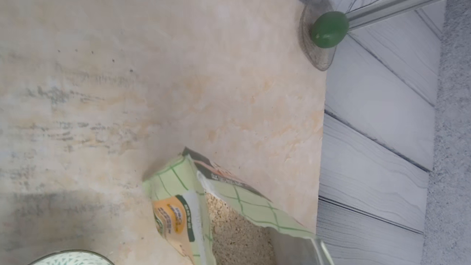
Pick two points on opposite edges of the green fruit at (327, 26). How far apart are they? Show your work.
Real size ≈ 6.8 cm
Edges: (318, 17), (341, 40)
Size in the image = √((341 - 318)² + (40 - 17)²) = 33 px
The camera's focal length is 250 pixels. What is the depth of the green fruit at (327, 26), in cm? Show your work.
Distance = focal length · real size / size in the image = 250 · 6.8 / 33 = 51.5 cm
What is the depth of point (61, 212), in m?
0.274
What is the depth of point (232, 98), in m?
0.421
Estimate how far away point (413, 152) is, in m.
0.555
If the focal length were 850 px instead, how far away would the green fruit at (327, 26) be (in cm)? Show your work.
Distance = focal length · real size / size in the image = 850 · 6.8 / 33 = 175.2 cm
